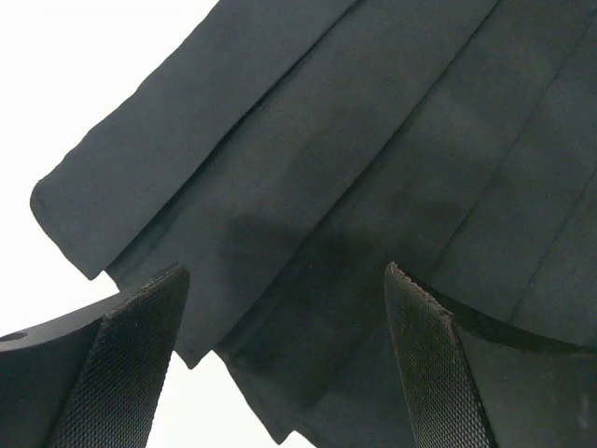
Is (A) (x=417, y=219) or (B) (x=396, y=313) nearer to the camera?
(B) (x=396, y=313)

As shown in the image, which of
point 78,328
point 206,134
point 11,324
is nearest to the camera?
point 78,328

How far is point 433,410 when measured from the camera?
9.6 cm

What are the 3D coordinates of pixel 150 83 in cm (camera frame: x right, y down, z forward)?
(-7.9, -7.7, 19.6)

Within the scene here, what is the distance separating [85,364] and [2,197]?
0.19 m

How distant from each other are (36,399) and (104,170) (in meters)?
0.15

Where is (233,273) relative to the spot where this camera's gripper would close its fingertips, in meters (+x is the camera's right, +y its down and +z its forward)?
(-0.028, 0.008, 0.045)

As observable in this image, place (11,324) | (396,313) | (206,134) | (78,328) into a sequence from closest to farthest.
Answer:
(78,328), (396,313), (206,134), (11,324)

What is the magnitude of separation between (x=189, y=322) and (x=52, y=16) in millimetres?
181

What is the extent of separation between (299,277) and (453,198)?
0.300ft

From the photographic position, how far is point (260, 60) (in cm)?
18.6

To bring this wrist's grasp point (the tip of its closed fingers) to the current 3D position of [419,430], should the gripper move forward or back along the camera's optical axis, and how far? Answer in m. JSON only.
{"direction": "back", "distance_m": 0.042}

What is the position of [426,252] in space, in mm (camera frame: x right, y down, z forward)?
(67, 13, 192)

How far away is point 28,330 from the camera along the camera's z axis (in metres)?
0.08

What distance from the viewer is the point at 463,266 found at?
193 millimetres

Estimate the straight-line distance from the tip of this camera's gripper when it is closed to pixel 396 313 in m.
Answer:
0.05

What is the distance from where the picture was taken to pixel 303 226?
0.19 m

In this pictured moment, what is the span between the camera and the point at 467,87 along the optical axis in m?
0.19

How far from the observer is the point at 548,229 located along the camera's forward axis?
192mm

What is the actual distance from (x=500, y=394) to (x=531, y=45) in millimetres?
195

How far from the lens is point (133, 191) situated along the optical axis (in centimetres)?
18.8

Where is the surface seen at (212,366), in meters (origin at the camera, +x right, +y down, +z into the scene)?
(-0.053, 0.085, 0.223)

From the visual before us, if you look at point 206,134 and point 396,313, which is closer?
point 396,313

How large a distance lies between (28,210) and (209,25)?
0.15 meters

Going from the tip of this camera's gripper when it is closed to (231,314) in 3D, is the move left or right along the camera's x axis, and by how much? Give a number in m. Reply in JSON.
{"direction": "left", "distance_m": 0.029}

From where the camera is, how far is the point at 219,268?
19.4 centimetres

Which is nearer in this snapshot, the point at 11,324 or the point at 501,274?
the point at 501,274
